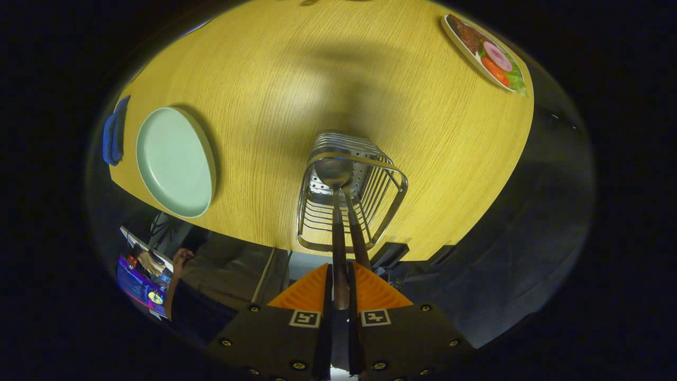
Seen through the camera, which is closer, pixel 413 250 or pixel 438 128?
pixel 438 128

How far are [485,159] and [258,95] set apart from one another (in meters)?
0.350

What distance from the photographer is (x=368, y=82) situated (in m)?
0.152

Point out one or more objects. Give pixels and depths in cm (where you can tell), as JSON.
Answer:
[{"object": "wire cutlery holder", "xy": [394, 182]}, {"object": "plate", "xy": [177, 162]}, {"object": "desk", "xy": [371, 69], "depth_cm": 14.1}, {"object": "spoon", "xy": [336, 174]}, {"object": "fork", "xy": [358, 241]}]

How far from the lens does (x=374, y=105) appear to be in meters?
0.171

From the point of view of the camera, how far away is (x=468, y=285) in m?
0.470

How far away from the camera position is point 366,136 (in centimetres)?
19.7

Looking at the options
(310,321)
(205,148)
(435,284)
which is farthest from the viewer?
(435,284)

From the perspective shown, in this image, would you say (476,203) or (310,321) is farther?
(476,203)

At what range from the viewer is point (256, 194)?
0.235 metres

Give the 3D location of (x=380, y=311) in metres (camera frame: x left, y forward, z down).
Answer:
(-0.018, 0.065, 0.063)

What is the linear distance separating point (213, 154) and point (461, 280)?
875mm

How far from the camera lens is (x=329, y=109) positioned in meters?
0.174

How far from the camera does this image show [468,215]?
0.296 meters

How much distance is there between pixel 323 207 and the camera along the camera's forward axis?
0.836 ft

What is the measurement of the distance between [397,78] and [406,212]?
235 mm

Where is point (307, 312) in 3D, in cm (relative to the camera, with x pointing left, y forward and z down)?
(1.8, 6.6, 6.5)

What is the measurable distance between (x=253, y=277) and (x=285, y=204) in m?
0.261
